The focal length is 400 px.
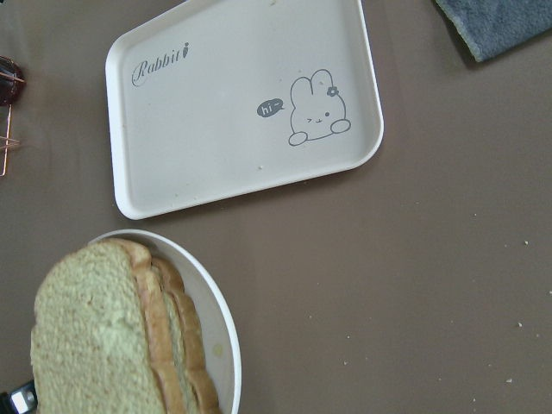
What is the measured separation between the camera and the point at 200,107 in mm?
426

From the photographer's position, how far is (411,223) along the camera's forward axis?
1.050 ft

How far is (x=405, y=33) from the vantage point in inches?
13.11

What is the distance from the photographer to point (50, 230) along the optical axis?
526 millimetres

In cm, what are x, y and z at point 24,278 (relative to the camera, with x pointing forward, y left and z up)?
(54.5, 34.6, -9.9)

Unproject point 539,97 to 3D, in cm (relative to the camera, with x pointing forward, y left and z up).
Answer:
(28.6, -18.9, 7.8)

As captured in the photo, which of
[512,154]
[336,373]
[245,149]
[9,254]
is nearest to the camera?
[512,154]

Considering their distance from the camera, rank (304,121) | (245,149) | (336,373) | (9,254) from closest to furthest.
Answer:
(336,373) → (304,121) → (245,149) → (9,254)

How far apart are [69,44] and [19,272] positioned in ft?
1.048

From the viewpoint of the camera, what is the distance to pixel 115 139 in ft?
1.541

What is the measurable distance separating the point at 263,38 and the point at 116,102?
201 mm

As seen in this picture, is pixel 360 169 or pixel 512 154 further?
pixel 360 169

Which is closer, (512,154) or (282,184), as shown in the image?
(512,154)

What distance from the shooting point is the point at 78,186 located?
507 millimetres

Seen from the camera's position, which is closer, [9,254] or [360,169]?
[360,169]

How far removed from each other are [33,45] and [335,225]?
0.527m

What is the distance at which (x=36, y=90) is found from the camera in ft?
1.850

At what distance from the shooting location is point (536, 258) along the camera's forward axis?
28.0cm

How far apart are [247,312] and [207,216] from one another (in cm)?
10.6

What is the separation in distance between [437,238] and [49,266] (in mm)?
476

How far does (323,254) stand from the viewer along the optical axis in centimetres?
35.2

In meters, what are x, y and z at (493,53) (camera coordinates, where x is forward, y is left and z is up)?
(0.294, -0.160, 0.112)

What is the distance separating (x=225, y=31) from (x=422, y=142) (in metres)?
0.237
